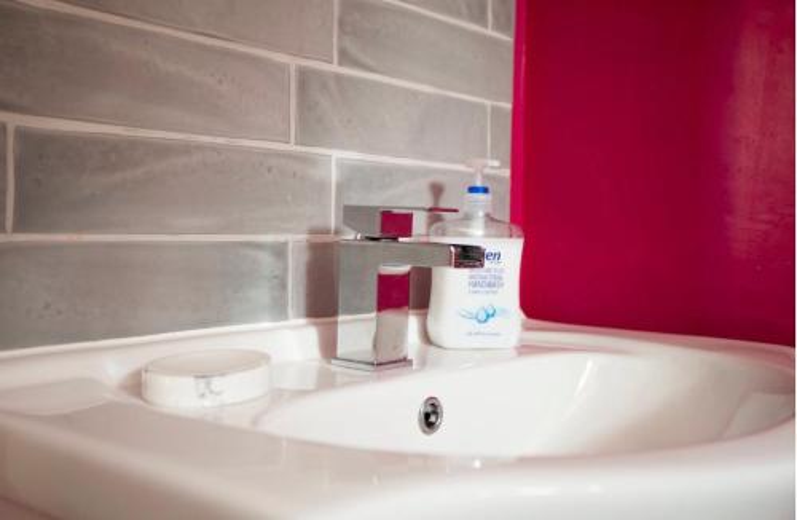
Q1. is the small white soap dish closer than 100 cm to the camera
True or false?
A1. true

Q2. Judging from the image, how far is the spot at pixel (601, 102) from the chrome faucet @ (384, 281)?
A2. around 35.5 cm

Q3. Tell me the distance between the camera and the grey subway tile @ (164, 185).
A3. around 92.2 cm

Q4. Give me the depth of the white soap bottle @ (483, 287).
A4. around 107.0 cm

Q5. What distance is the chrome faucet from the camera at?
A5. around 100.2 cm

